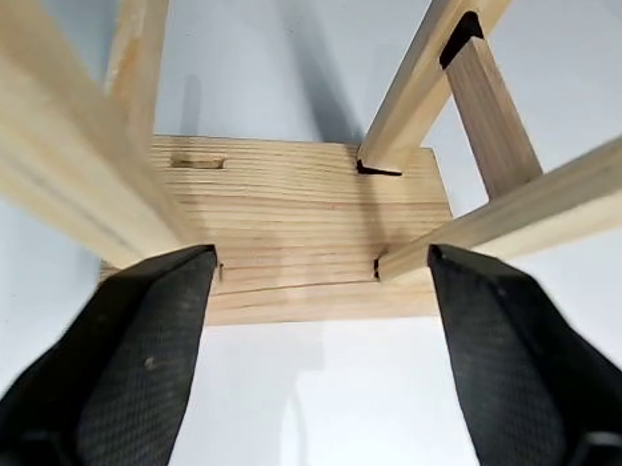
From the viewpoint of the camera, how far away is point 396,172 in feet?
1.02

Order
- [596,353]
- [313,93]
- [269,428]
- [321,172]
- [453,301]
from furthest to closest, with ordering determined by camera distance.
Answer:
[313,93], [321,172], [269,428], [453,301], [596,353]

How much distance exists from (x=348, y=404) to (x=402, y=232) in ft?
0.39

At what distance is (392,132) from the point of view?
27.2cm

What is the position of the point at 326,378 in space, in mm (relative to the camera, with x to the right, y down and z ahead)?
(10, 91, 252)

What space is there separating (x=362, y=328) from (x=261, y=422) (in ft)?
0.28

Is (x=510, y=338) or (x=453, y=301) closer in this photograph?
(x=510, y=338)

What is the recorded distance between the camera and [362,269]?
26.8cm

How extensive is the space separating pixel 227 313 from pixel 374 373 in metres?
0.10

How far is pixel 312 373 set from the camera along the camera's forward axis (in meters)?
0.25

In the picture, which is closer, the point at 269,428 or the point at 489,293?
the point at 489,293

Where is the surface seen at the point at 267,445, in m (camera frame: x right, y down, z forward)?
(-0.024, 0.119, 0.231)

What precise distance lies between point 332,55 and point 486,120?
9.82 inches

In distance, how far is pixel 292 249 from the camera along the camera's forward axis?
26.8cm

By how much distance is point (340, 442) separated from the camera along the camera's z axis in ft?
0.77

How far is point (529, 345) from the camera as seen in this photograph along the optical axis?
0.194ft

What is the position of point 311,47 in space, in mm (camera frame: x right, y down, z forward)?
(0, -184, 401)

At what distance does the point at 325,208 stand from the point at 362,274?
55 mm

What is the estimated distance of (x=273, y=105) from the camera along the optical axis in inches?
14.04

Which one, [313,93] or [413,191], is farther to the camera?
[313,93]

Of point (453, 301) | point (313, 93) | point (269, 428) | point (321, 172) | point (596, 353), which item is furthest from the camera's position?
point (313, 93)

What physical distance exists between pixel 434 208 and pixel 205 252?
233 millimetres

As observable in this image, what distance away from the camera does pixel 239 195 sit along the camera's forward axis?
282 millimetres
